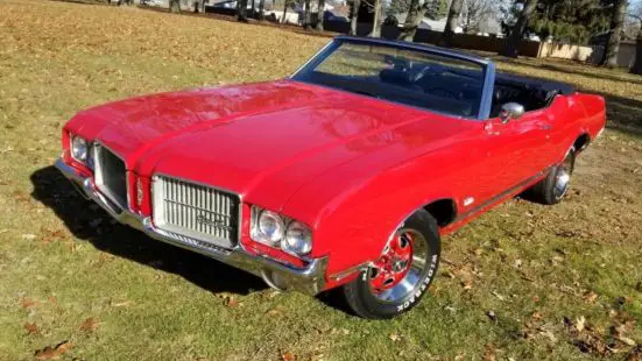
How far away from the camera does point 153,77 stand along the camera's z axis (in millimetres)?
9984

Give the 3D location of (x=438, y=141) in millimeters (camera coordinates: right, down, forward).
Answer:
(713, -236, 3589)

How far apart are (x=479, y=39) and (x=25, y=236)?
35806 millimetres

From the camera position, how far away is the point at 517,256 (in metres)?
4.63

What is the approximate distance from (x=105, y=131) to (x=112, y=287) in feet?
3.06

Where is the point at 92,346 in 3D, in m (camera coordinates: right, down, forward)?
(-1.15, 0.84, 3.07)

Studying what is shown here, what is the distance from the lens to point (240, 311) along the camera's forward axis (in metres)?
3.48

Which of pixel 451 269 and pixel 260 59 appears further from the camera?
pixel 260 59

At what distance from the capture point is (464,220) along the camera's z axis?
4.00m

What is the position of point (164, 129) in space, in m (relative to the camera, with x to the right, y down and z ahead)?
(-0.90, -0.29, 3.46)

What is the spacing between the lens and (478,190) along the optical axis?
397 cm

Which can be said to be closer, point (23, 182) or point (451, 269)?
point (451, 269)

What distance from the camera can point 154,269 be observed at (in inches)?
152

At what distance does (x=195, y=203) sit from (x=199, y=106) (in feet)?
3.52

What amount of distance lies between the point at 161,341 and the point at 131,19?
1786 centimetres

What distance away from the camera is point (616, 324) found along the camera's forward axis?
3.76 metres

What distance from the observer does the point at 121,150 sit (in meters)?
3.34

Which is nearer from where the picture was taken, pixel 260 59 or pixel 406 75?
pixel 406 75

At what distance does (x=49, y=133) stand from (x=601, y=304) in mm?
5637

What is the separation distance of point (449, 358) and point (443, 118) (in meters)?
1.63

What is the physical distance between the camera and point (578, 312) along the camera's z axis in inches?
152

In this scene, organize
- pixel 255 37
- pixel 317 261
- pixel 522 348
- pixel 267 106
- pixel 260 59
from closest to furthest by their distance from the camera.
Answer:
pixel 317 261, pixel 522 348, pixel 267 106, pixel 260 59, pixel 255 37

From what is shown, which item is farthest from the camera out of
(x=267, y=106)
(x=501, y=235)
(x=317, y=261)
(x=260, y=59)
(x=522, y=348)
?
(x=260, y=59)
